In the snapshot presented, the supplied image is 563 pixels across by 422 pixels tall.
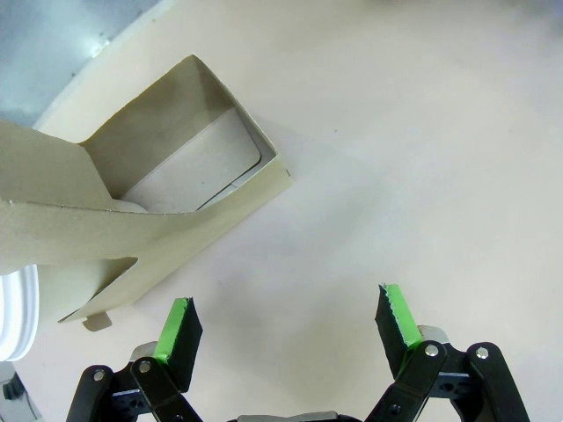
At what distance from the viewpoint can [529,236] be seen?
0.704ft

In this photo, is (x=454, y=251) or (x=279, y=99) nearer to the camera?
(x=454, y=251)

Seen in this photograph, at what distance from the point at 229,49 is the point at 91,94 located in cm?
16.2

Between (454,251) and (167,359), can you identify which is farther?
(454,251)

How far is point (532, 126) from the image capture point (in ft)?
0.720

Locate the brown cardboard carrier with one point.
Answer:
(131, 203)

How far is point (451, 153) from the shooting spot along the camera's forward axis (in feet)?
0.758

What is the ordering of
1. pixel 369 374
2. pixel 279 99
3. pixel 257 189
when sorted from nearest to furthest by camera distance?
pixel 257 189
pixel 369 374
pixel 279 99

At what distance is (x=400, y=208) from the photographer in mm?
235

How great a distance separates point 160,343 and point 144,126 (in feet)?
0.512

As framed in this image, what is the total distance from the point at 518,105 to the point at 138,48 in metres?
0.383

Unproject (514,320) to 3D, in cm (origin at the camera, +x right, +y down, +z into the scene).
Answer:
(20.0, 9.0, 21.1)

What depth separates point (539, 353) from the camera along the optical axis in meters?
0.202

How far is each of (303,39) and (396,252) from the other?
0.201 metres

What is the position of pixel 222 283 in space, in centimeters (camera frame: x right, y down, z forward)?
(-4.8, 5.5, 25.1)

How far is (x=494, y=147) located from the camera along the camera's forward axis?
0.225m

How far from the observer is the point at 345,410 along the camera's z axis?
0.748ft

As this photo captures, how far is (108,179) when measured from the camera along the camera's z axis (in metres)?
0.231
